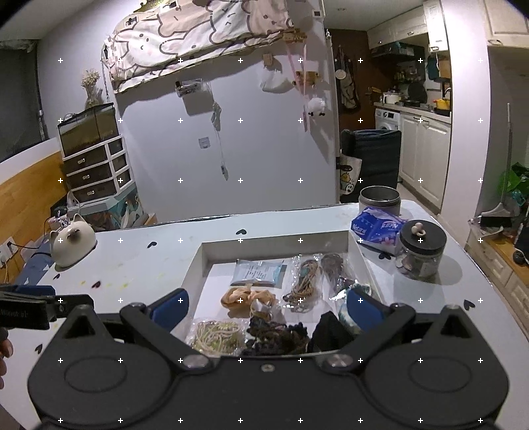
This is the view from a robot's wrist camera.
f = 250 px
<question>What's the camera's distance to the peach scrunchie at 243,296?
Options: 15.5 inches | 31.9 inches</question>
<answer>15.5 inches</answer>
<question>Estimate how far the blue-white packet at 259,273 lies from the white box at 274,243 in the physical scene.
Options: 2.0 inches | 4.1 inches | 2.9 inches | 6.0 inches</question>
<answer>2.9 inches</answer>
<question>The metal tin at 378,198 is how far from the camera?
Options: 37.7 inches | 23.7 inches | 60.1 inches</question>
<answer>23.7 inches</answer>
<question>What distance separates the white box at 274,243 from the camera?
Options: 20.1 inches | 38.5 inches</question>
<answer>20.1 inches</answer>
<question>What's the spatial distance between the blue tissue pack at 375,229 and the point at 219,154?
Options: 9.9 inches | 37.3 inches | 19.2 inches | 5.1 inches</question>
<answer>37.3 inches</answer>
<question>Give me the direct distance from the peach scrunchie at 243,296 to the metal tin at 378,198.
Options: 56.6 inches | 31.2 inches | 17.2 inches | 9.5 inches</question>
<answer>17.2 inches</answer>
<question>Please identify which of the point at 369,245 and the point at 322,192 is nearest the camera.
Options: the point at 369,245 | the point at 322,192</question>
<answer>the point at 369,245</answer>
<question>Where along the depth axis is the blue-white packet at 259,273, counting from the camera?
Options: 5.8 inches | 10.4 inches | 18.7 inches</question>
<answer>18.7 inches</answer>
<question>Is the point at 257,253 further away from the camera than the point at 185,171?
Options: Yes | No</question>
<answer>No</answer>
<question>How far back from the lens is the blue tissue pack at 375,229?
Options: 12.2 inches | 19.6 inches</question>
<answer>19.6 inches</answer>
